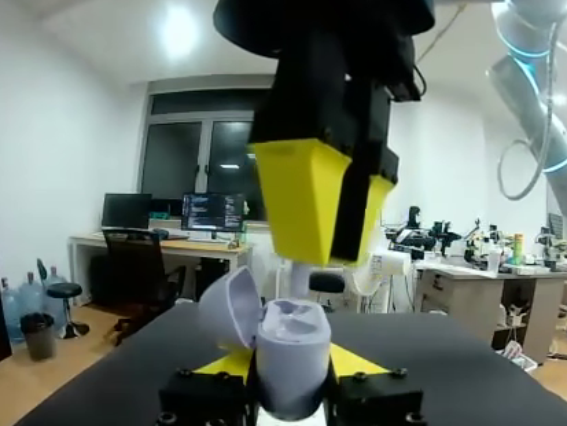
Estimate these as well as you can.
| estimated depth of the surface at (x=308, y=216) | 8 centimeters. |
| the surface at (x=202, y=268) distance from the surface at (x=477, y=154) | 287 centimeters. |
| proximity winner the surface at (x=184, y=210) vs the surface at (x=310, y=129) | The surface at (x=310, y=129). |
| the surface at (x=129, y=204) depth from viewpoint | 250 centimeters. |
